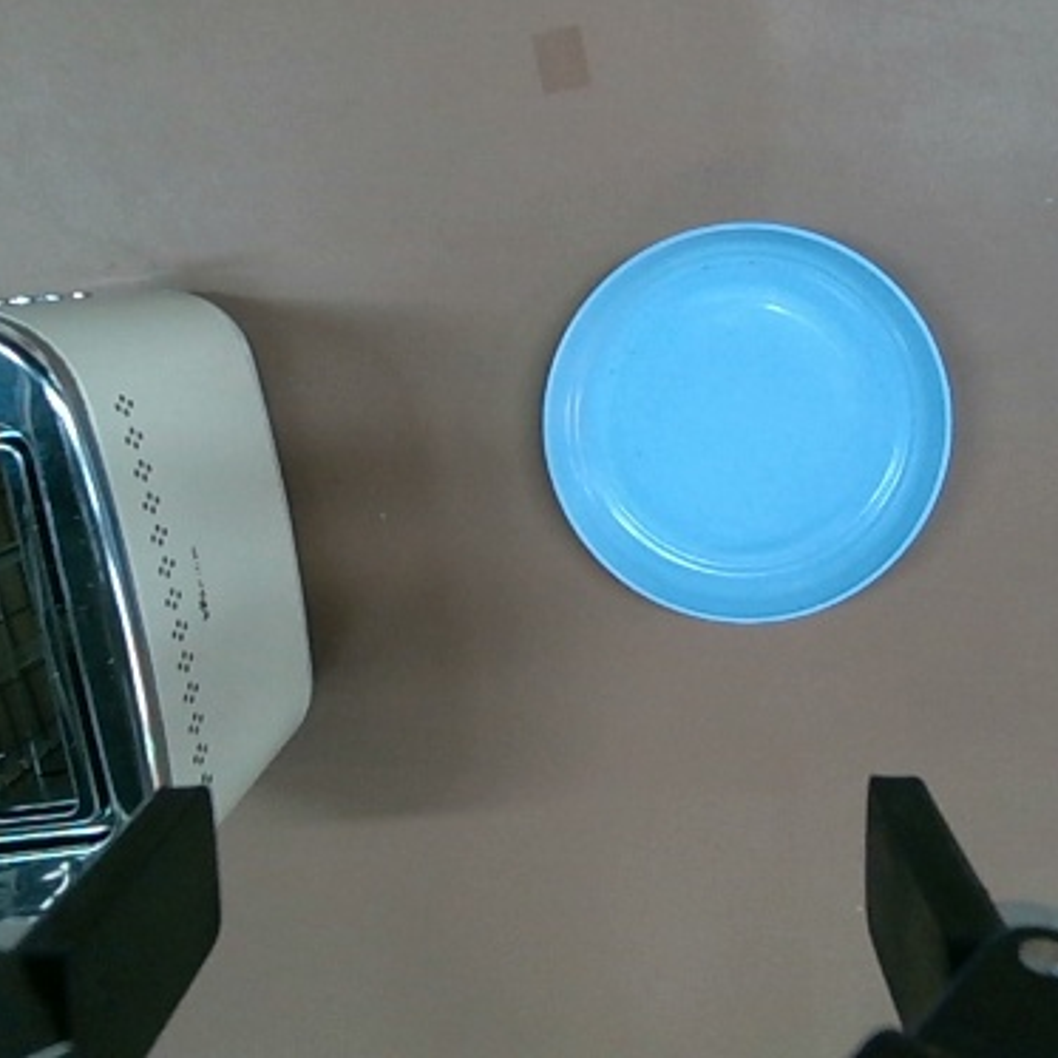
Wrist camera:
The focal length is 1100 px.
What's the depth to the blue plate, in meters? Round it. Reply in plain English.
The camera is 0.55 m from the blue plate.

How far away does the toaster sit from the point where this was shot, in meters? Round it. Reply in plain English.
Its depth is about 0.40 m.

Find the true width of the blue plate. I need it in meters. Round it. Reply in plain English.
Close to 0.20 m.

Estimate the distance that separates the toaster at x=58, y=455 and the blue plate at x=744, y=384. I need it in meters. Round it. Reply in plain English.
roughly 0.31 m

